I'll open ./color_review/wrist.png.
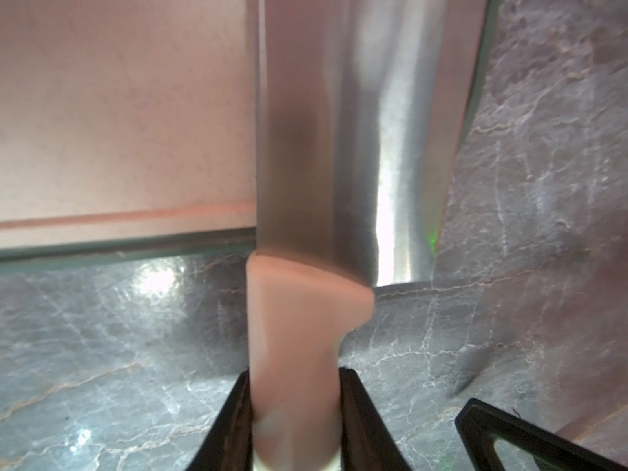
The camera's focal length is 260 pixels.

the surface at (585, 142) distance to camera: 9.5 centimetres.
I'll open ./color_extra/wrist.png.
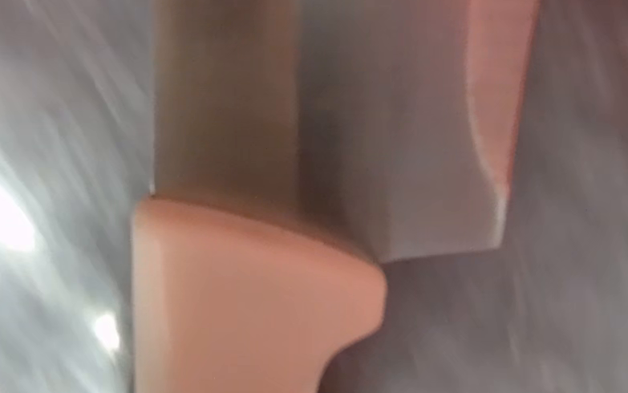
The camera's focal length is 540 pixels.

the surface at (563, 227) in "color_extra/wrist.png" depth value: 9.2 centimetres.
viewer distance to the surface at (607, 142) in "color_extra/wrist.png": 8.7 centimetres.
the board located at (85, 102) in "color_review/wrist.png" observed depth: 5.3 centimetres.
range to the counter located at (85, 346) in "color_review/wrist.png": 8.1 centimetres.
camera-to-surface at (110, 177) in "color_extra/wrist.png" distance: 7.7 centimetres.
